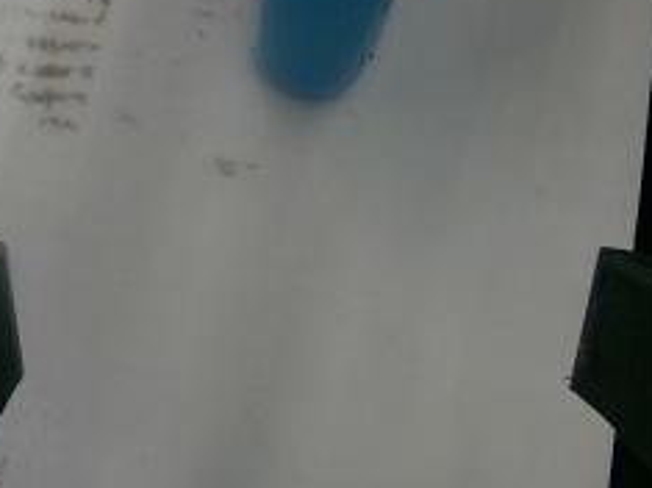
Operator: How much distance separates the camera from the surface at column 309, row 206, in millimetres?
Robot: 236
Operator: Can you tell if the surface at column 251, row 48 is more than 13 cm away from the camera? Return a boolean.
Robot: True
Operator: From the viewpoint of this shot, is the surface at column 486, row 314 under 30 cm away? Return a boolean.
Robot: True
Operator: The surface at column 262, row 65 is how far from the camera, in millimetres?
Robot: 234
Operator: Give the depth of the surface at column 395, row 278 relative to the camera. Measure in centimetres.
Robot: 23.8
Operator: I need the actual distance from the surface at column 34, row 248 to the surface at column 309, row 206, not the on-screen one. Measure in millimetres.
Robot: 107
